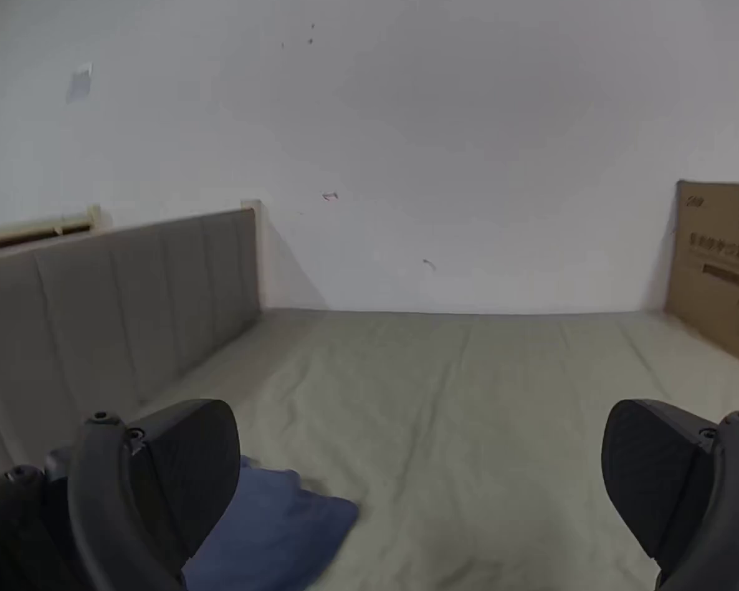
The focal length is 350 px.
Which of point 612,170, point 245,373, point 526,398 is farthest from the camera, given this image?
point 612,170

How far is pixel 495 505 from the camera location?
422 mm

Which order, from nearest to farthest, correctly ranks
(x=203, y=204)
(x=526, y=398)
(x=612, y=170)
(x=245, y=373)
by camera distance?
(x=526, y=398)
(x=245, y=373)
(x=612, y=170)
(x=203, y=204)

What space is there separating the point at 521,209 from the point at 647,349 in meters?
0.588

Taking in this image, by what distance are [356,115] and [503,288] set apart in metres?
0.755

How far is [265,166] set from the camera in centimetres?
115.0

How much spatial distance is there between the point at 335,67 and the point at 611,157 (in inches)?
38.75

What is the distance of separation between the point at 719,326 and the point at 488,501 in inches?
37.78

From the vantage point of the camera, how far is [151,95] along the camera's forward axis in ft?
3.775

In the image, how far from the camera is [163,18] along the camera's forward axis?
41.18 inches

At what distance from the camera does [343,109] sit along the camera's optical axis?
1.046 metres

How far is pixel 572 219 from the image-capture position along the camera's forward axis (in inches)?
39.93

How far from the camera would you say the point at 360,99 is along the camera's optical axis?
1.026m

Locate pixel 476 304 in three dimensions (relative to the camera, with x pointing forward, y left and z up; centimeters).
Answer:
(115.7, -35.9, -3.5)

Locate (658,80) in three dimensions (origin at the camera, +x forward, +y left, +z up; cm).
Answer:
(78.4, -99.6, 72.4)

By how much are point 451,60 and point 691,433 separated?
1187 mm

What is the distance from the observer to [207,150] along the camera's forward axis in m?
1.172

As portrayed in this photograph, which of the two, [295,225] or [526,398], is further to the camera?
[295,225]

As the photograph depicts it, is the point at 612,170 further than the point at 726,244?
Yes

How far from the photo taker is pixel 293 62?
3.360 feet

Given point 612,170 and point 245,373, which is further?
point 612,170

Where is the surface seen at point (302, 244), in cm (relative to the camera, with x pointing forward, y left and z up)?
(120.6, 23.3, 17.0)

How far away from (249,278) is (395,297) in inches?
19.09
